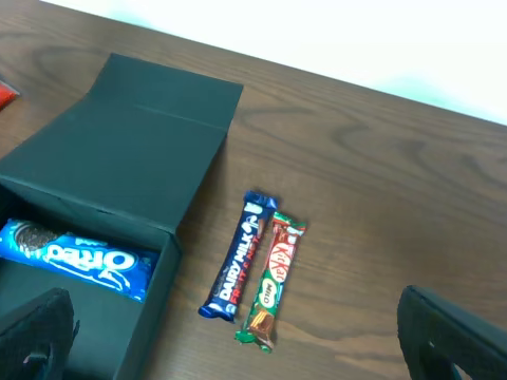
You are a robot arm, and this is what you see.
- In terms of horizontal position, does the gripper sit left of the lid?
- no
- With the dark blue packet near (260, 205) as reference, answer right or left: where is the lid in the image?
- left
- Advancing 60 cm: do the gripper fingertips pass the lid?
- yes
